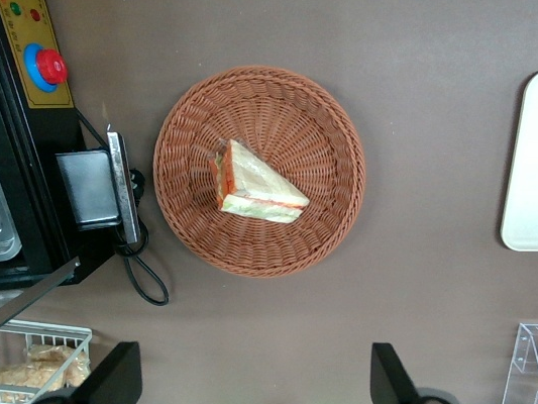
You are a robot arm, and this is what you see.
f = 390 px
Operator: How much should the end effector move right or left, up or down, and forward or back to get to the sandwich? (Unit: meters) No need to be exact.
Robot: Left: 0.03 m, up: 0.04 m and forward: 0.32 m
Operator: What's the vertical misalignment between the gripper heading and the round reddish-brown woven basket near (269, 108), seen in the wrist cam? (Unit: meters) No need to be exact.
Robot: Up: 0.15 m
